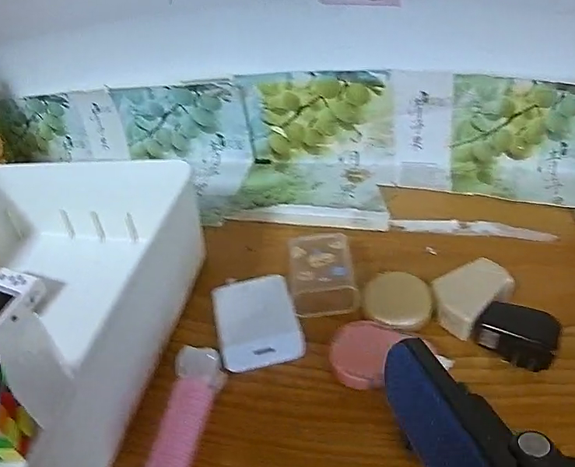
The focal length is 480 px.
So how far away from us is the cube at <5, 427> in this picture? roughly 25.0cm
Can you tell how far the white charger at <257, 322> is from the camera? roughly 31.9cm
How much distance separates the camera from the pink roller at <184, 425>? roughly 26.9cm
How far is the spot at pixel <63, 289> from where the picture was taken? roughly 40.0cm
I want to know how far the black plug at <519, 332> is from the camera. roughly 29.2cm
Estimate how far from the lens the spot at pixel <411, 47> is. roughly 40.4cm
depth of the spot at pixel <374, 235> roughly 41.5cm
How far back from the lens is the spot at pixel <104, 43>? roughly 46.2cm
